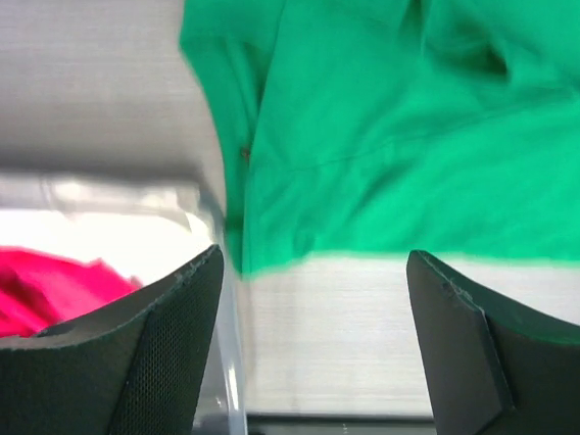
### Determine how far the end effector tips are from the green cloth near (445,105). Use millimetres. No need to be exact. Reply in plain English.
Looks like 155 mm.

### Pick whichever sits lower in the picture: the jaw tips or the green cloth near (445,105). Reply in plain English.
The jaw tips are lower in the picture.

